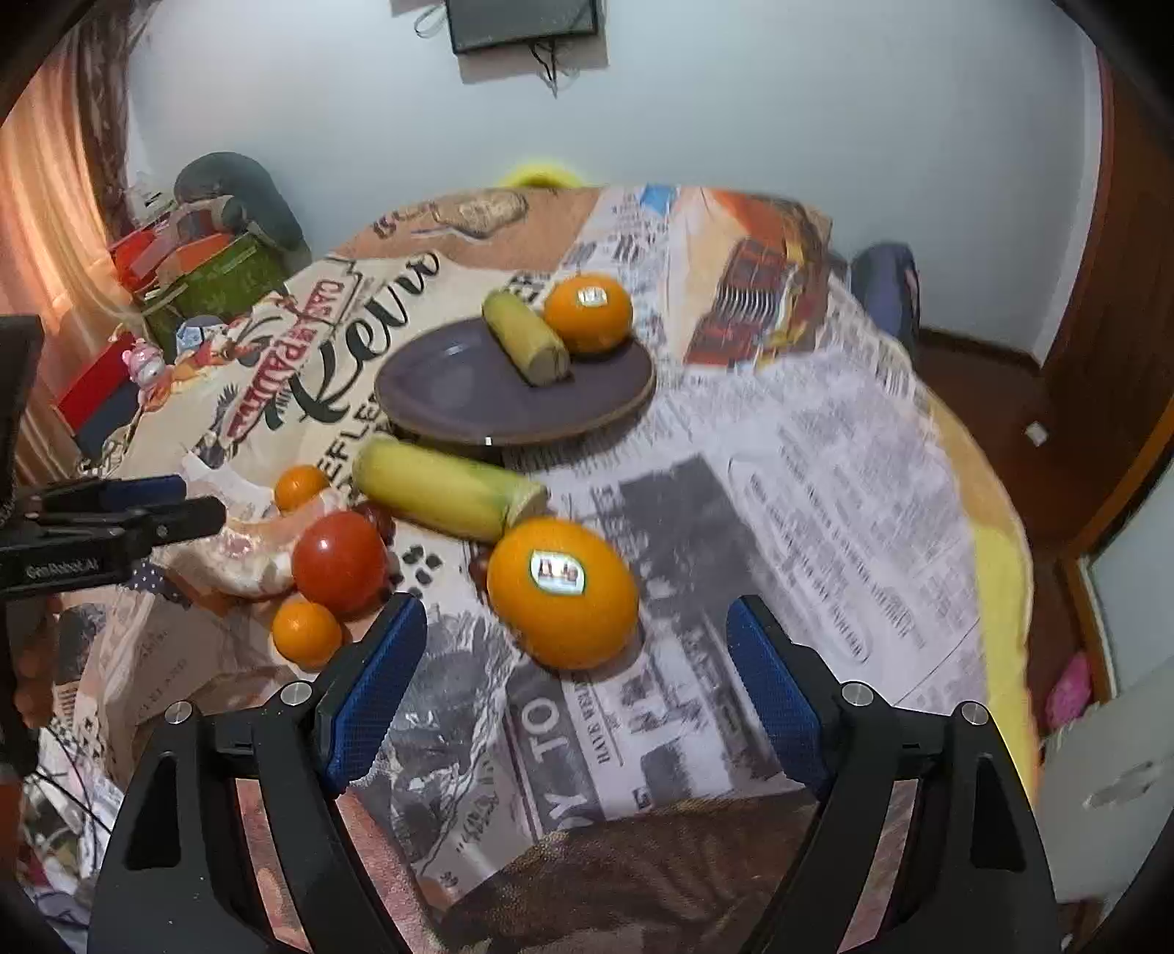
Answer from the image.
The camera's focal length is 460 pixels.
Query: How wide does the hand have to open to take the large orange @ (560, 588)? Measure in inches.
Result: About 1.8 inches across.
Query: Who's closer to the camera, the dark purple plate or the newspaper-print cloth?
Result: The newspaper-print cloth is closer to the camera.
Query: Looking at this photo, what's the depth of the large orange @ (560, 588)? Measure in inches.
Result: Approximately 5.8 inches.
